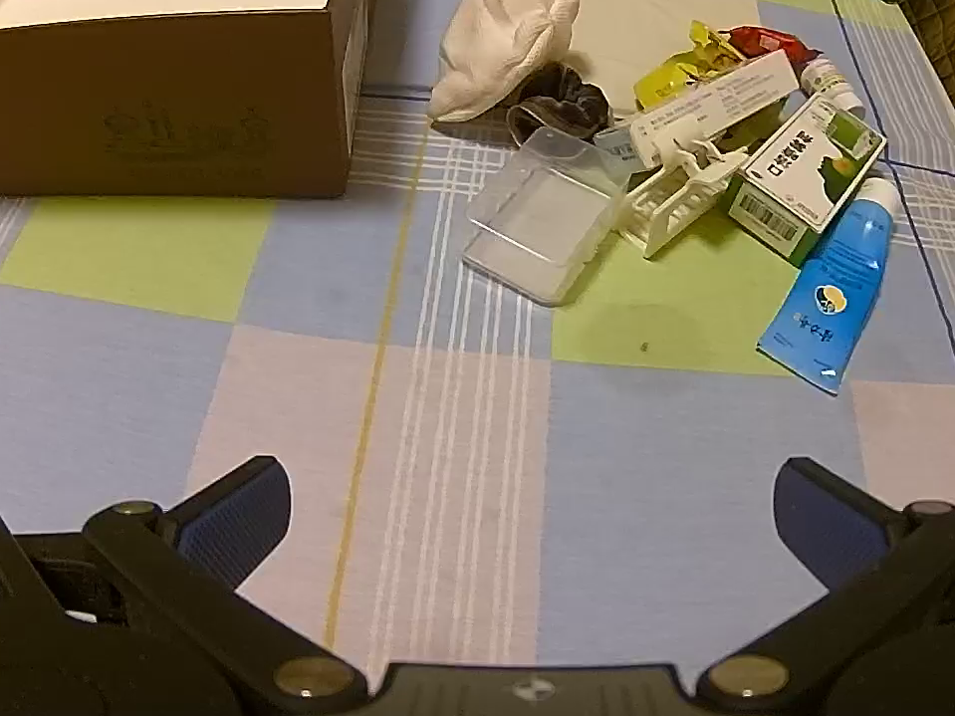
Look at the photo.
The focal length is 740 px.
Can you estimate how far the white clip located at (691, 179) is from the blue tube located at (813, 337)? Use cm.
9.9 centimeters

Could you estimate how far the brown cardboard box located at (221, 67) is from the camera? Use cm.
29.7 centimeters

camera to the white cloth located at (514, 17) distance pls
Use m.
0.388 meters

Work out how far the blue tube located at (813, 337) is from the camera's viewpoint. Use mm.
348 millimeters

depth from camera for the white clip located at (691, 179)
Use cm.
35.8 centimeters

